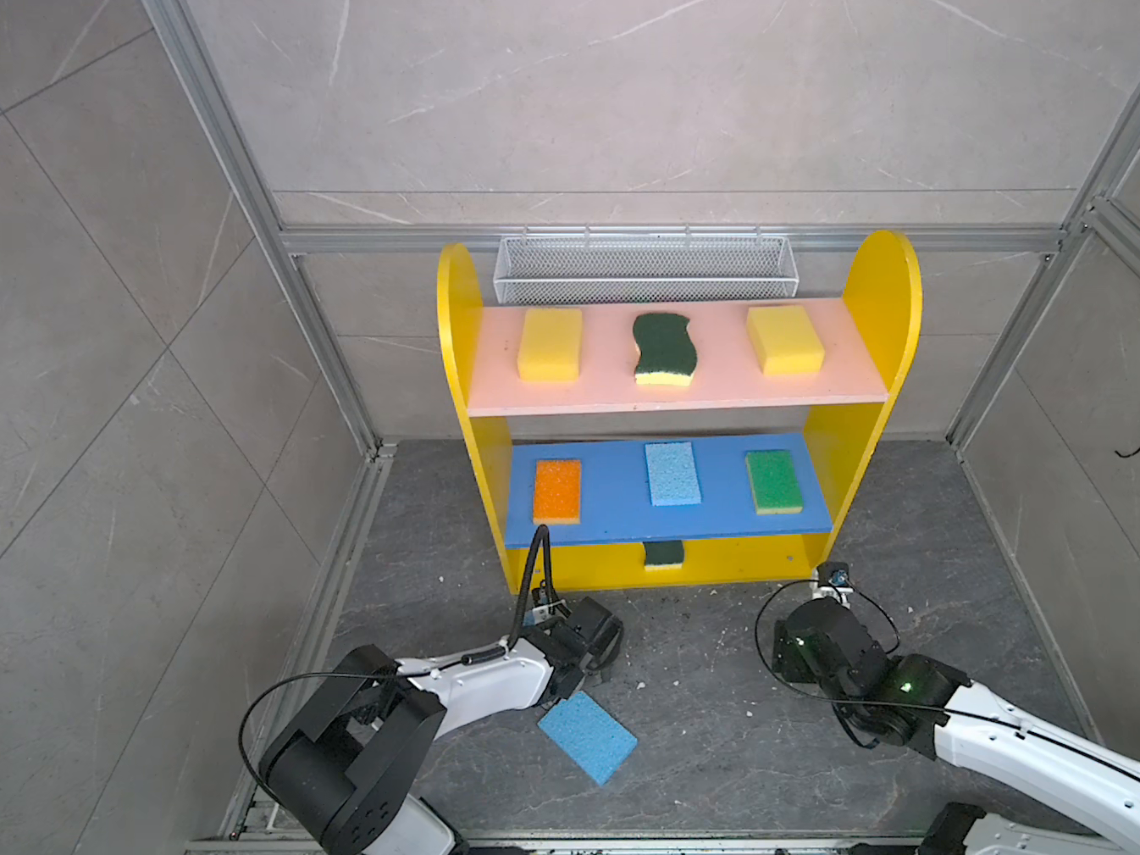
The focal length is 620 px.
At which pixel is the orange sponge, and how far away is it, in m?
(557, 484), 0.947 m
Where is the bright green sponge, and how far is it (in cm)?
(775, 486), 94.4 cm
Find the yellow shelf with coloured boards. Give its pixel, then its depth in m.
(673, 444), 1.008 m
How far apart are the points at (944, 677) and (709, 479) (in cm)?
47.1
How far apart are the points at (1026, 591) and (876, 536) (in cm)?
27.3
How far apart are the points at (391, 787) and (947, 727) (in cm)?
45.6
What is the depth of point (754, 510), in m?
0.933
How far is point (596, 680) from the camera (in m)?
0.839
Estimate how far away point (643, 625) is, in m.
0.978
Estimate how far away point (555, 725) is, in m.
0.859
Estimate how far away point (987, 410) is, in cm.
118.8
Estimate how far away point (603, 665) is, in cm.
76.5
